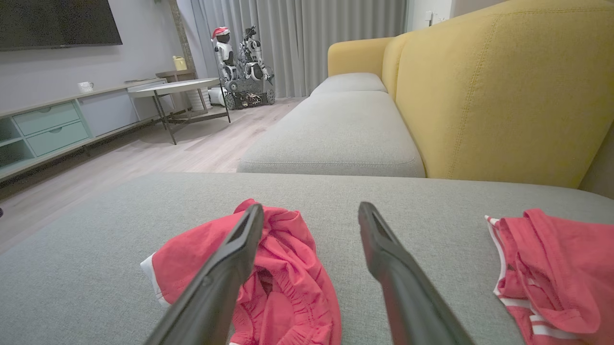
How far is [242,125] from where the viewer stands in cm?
248.0

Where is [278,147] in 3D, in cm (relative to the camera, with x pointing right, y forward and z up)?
(-8.9, 74.2, 13.9)

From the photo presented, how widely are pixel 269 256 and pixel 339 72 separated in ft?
9.73

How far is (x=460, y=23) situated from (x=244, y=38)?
3412mm

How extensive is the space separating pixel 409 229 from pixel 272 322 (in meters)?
0.21

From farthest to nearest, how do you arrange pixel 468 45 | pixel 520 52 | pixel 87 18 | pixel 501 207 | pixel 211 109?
pixel 211 109, pixel 87 18, pixel 468 45, pixel 520 52, pixel 501 207

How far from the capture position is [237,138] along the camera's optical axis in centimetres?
212.1

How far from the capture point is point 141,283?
0.950 feet

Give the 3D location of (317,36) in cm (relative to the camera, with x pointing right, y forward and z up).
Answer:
(14.5, 336.7, 223.3)

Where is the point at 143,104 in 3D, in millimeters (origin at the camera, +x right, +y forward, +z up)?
(-1698, 2407, 906)

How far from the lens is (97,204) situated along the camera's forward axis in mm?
497

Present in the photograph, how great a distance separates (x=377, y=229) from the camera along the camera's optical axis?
0.298 ft

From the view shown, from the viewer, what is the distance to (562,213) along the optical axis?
13.35 inches

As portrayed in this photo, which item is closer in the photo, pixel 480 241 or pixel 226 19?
pixel 480 241

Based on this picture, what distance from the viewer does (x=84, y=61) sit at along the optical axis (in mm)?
2111

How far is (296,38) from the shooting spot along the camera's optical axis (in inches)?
135.01

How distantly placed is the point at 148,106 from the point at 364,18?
292.8 centimetres

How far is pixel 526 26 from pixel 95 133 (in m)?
2.72

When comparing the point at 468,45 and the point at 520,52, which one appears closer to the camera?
the point at 520,52

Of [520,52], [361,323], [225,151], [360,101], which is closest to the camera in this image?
[361,323]

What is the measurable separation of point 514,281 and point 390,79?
1.71 m

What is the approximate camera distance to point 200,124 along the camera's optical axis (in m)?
2.71

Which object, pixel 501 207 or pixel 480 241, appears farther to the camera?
pixel 501 207
